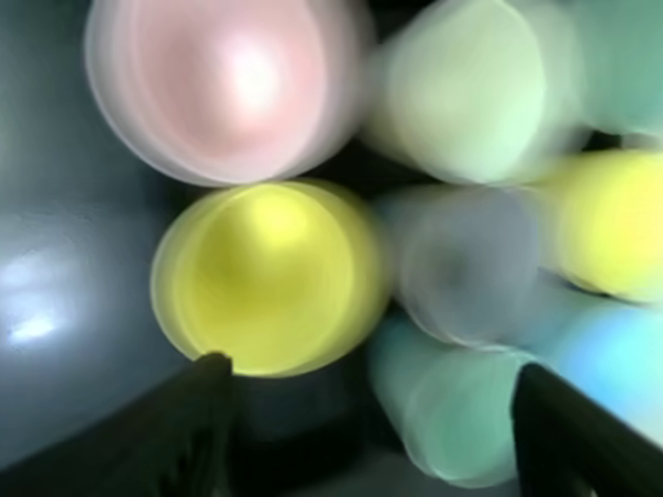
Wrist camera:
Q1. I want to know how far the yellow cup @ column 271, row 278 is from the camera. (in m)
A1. 0.178 meters

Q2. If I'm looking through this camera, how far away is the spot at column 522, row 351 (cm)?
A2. 24.2 centimeters

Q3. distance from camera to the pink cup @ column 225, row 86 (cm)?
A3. 15.6 centimeters

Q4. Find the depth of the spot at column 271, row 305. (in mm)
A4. 180 millimeters

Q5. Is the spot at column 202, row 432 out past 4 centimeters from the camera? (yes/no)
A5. yes

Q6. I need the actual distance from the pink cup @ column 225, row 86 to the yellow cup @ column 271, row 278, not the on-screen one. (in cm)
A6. 7.2 centimeters

